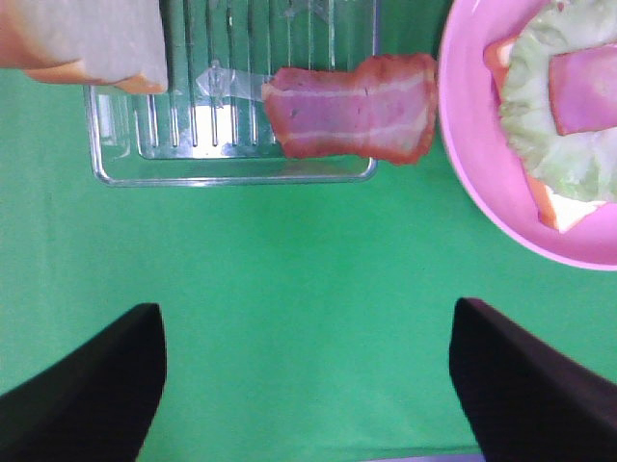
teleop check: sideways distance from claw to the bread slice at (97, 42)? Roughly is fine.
75 mm to the left.
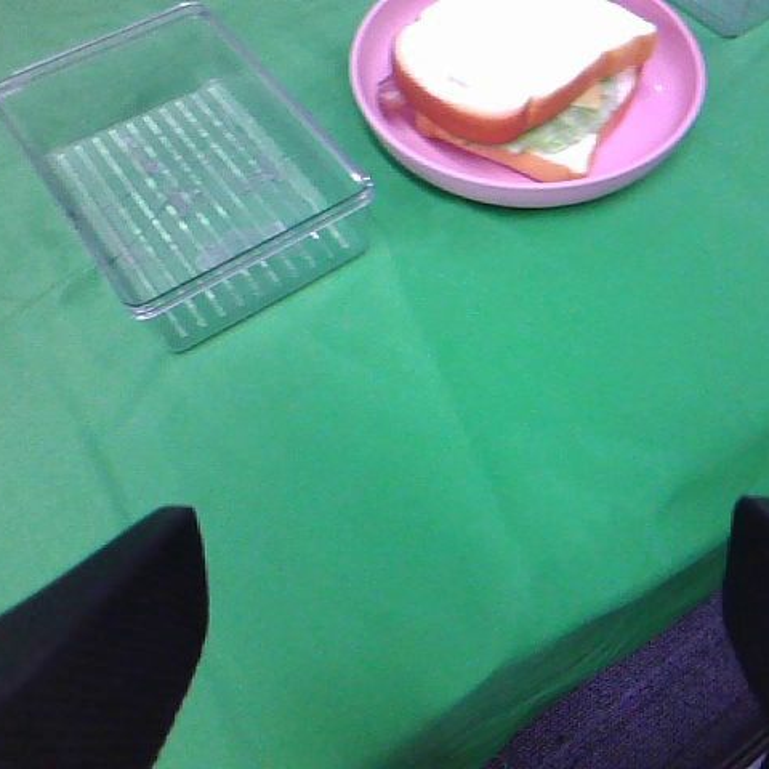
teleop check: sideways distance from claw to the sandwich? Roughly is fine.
39 mm to the right.
